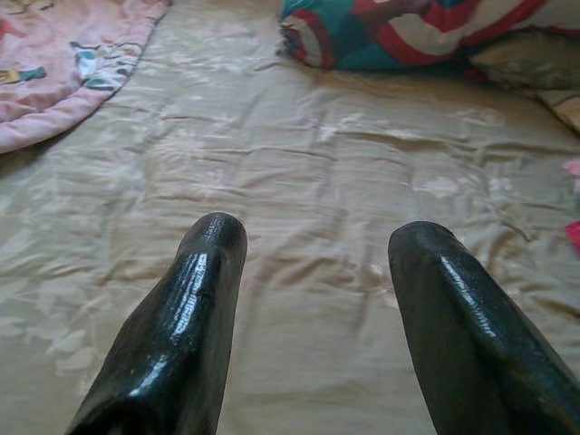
The surface at (x=304, y=256) is how far from the camera? No need to be exact. 43 cm.
Is the surface at (x=410, y=164) farther from the camera than the surface at (x=257, y=391)? Reply YES or NO. YES.
Give the depth of the surface at (x=482, y=148) relative to the camera. No need to be exact. 68 cm.
From the viewpoint of this shot, is the surface at (x=90, y=222) under 20 cm away? Reply YES or NO. NO.
Guess how far the surface at (x=178, y=86) is from the lens. No need to be exact. 69 cm.
What depth would a depth sensor at the camera report for the surface at (x=133, y=173)? No need to be exact. 49 cm.
Judging from the image, how far is the surface at (x=90, y=222) from the surface at (x=257, y=391)? No need to be exact. 27 cm.
